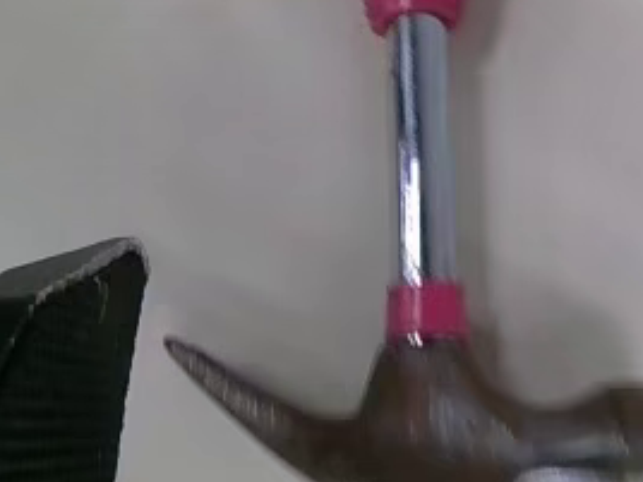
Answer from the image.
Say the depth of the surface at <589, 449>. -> Approx. 12.8 centimetres.
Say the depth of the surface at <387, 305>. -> Approx. 13.9 centimetres.
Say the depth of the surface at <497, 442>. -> Approx. 13.0 centimetres.
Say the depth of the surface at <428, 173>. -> Approx. 13.9 centimetres.
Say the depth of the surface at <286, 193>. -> Approx. 14.5 centimetres.
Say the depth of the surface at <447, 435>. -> Approx. 13.1 centimetres.
